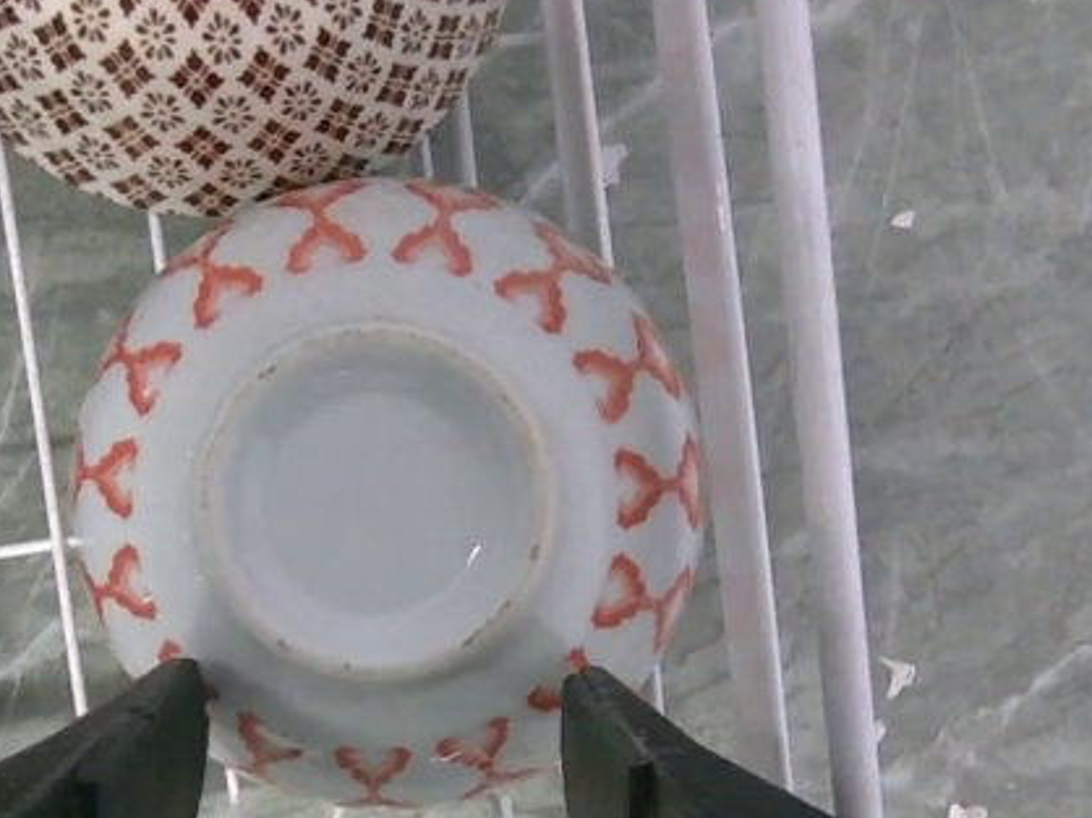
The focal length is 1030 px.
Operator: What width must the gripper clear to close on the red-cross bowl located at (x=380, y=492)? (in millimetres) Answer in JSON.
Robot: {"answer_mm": 96}
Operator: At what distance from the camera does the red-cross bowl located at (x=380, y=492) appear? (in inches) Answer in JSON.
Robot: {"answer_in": 5.7}
